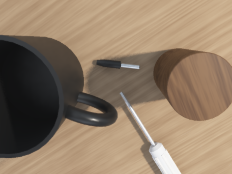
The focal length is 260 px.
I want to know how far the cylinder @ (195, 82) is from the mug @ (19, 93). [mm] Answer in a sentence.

From the cylinder @ (195, 82) to the mug @ (19, 93) it is 165 millimeters.

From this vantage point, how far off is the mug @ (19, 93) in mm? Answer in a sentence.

The range from the camera to the mug @ (19, 93) is 248 millimeters.

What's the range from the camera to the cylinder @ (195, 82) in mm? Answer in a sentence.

The camera is separated from the cylinder @ (195, 82) by 166 millimeters.

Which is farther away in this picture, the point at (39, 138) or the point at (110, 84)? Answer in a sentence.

Seen from the camera, of the point at (39, 138) and the point at (110, 84) the further one is the point at (110, 84).

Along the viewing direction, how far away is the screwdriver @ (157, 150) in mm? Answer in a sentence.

From where the picture was taken, the screwdriver @ (157, 150) is about 242 millimeters away.

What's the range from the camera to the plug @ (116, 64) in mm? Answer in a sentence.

The plug @ (116, 64) lies at roughly 237 millimeters from the camera.

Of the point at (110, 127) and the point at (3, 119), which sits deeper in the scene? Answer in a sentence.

Comparing the point at (3, 119) and the point at (110, 127), the more distant object is the point at (110, 127).

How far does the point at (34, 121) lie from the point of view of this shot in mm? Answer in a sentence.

The distance between the lens and the point at (34, 121) is 241 millimeters.

